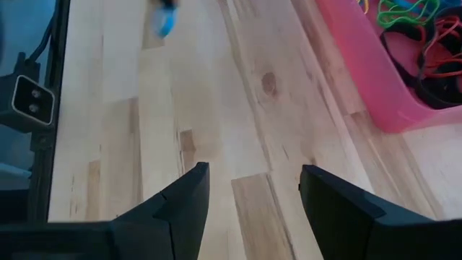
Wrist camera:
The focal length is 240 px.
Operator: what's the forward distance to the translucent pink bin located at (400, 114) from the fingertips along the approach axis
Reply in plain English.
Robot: Along the tool axis, the translucent pink bin located at (400, 114) sits beyond the tool tip by 0.100 metres.
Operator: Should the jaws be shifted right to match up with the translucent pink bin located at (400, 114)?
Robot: yep
